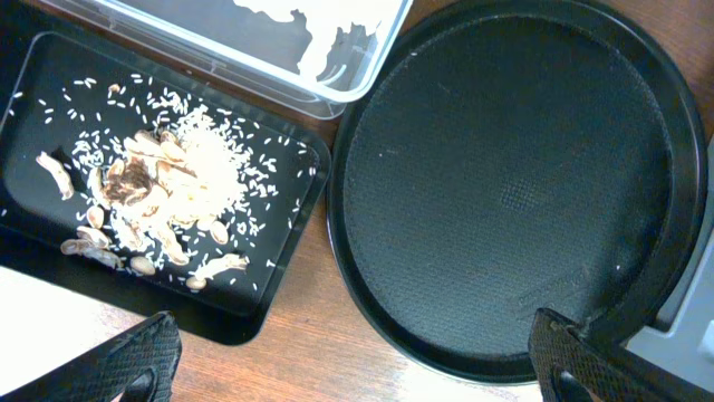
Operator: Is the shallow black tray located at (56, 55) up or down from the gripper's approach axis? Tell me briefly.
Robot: You'd move up.
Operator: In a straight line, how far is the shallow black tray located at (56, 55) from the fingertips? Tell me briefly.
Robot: My estimate: 346 mm.
